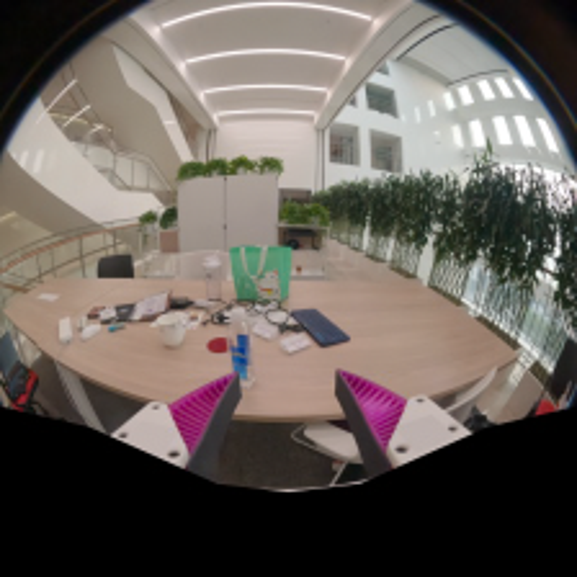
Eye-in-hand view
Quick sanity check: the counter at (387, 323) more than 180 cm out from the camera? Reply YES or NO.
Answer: NO
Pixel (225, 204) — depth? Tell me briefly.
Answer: 309 cm from the camera.
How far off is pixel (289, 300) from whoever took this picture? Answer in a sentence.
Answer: It's about 113 cm away.
